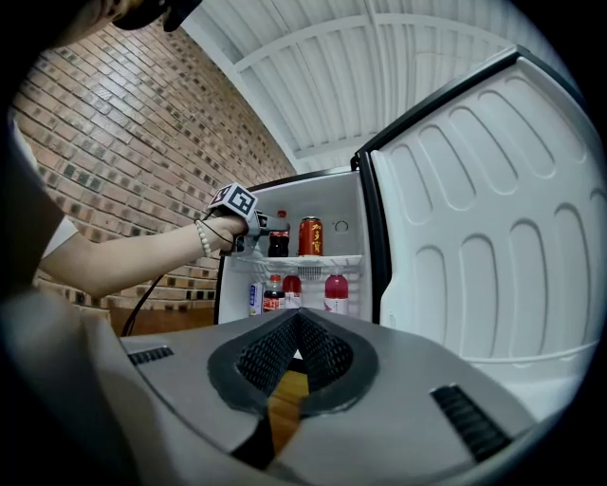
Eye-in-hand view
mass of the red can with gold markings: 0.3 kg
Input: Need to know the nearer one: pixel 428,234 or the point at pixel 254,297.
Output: pixel 428,234
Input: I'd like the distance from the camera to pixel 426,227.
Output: 15.6 cm
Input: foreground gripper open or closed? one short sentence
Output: It looks closed or nearly closed, with the fingertips together.
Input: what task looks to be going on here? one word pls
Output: Reaching
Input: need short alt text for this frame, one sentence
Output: A fisheye gripper view of a person's arm reaching with a second gripper into an open fridge of drinks beside a brick wall.
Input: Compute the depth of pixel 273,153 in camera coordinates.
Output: 136.7 cm
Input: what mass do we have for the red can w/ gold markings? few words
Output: 0.3 kg
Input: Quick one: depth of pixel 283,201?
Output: 44.9 cm
